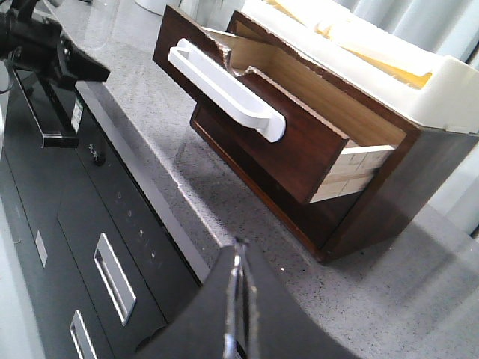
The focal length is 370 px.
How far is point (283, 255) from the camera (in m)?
0.464
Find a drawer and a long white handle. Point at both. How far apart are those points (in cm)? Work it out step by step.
Drawer: at (341, 134), depth ≈ 31.7 cm
Long white handle: at (235, 99), depth ≈ 40.1 cm
Difference in the image plane ≈ 10.5 cm
Depth difference = 40.1 − 31.7 = 8.4 cm
Straight-line distance = √(difference in the image plane² + depth difference²) = √(10.5² + 8.4²) = 13.4 cm
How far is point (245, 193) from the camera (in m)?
0.552
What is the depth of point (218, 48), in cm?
42.2
